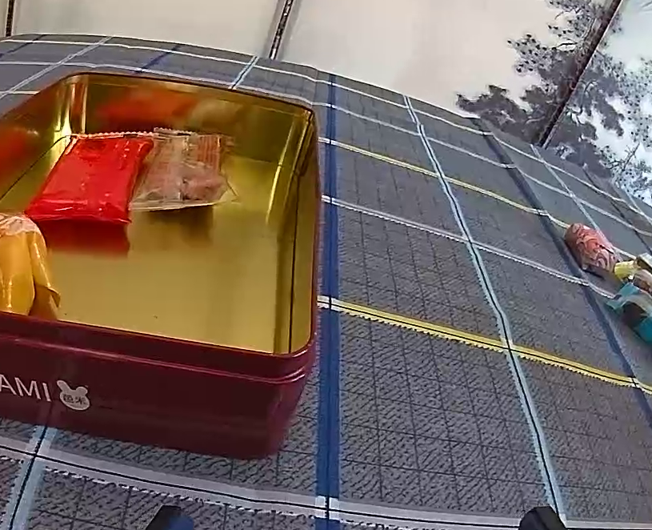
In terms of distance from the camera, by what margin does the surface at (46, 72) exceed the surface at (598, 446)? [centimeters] about 22.2 cm
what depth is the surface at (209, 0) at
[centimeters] about 71.5 cm
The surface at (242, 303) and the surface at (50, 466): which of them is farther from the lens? the surface at (242, 303)
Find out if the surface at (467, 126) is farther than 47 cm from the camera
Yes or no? yes
